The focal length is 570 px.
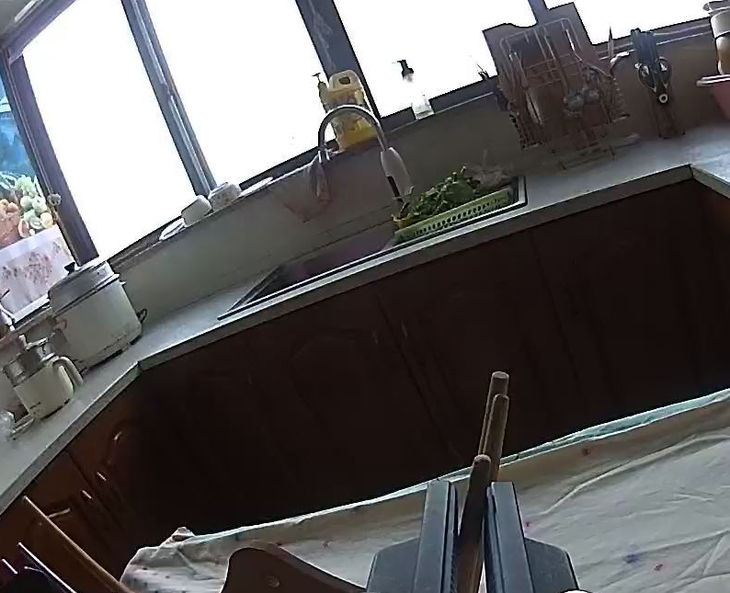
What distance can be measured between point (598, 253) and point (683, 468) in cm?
79.0

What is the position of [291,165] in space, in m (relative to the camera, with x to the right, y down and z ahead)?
(-0.261, -0.455, 1.927)

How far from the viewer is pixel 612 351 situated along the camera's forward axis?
114.3cm

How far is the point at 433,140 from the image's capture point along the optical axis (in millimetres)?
1606

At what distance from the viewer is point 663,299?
1068 mm

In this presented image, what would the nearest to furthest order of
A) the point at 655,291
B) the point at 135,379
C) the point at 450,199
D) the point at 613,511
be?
the point at 613,511 < the point at 655,291 < the point at 450,199 < the point at 135,379

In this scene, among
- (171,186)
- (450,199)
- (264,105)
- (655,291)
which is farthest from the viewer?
(171,186)

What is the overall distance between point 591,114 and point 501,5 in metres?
0.57

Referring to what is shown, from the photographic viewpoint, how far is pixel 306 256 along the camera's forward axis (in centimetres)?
179.6

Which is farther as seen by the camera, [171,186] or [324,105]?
[171,186]

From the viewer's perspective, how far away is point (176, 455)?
1.49 meters

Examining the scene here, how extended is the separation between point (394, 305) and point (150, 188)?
1.38 metres

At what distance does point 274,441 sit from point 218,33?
1444 mm

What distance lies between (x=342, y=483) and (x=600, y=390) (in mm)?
712

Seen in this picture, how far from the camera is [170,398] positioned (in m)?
1.48

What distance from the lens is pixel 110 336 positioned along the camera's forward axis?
173.3 centimetres

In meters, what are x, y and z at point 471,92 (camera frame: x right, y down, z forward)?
(0.306, -0.633, 1.646)

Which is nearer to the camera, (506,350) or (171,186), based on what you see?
(506,350)

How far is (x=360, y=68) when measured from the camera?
1777 mm

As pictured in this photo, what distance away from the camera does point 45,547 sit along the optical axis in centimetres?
99.5

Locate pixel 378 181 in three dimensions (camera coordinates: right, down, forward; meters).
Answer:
(0.034, -0.343, 1.675)

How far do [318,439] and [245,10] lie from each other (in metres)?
1.49

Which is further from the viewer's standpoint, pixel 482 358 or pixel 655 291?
pixel 482 358
